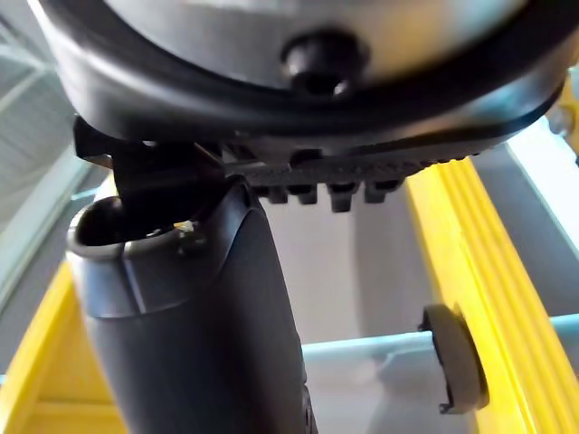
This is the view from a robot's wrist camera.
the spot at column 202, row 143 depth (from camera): 72 mm
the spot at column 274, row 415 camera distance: 86 mm
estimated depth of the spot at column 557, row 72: 55 mm
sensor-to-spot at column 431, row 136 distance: 62 mm
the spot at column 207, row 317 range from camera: 73 mm
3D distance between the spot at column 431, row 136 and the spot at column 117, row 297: 85 mm
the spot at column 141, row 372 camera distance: 75 mm
